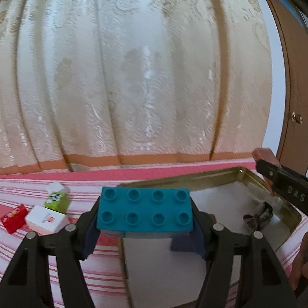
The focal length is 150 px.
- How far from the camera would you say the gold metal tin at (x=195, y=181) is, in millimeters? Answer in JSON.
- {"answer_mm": 276}
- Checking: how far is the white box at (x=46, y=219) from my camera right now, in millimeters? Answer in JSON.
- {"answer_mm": 166}
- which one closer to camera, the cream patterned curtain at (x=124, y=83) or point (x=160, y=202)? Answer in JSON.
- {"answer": "point (x=160, y=202)"}
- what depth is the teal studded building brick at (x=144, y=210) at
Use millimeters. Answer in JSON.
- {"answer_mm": 84}
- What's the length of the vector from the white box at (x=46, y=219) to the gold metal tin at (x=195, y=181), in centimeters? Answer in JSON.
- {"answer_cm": 28.0}
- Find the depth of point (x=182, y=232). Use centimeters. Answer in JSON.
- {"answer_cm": 8.1}
